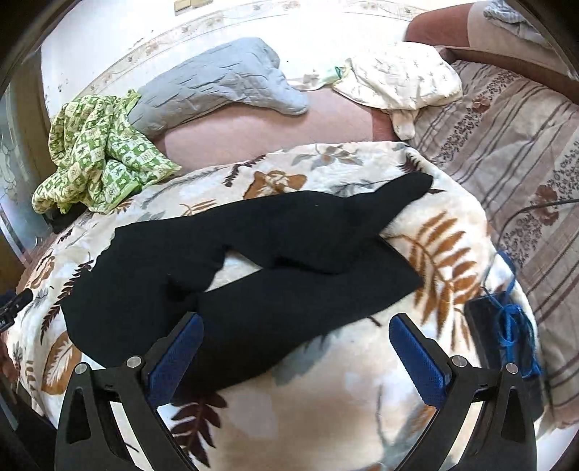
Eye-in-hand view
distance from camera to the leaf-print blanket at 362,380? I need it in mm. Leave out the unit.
155
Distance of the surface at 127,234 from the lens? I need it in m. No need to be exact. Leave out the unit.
0.35
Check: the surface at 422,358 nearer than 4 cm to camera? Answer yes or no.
No.
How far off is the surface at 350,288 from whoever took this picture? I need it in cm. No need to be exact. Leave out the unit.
21
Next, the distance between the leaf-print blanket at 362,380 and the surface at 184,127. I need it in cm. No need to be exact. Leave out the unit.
73
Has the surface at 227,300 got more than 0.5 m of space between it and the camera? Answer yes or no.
No.
